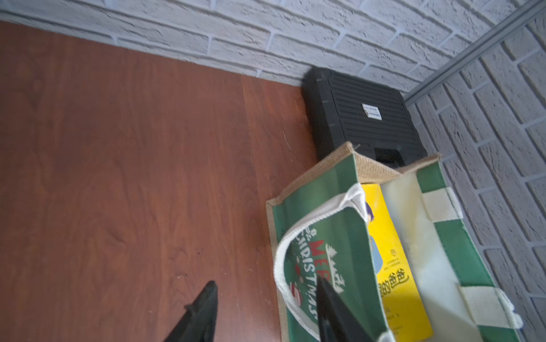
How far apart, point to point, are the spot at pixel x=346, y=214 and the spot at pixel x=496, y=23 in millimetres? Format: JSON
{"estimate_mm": 690}
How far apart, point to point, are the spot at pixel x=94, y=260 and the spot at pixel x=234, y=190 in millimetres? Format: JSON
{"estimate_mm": 231}
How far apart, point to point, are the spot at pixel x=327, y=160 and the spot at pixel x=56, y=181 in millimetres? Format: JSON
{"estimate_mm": 399}
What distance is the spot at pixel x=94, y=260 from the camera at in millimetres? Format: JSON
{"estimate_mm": 275}
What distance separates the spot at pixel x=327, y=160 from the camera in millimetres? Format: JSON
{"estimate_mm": 241}
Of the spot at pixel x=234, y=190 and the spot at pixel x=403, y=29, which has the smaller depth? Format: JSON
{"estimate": "spot at pixel x=234, y=190"}
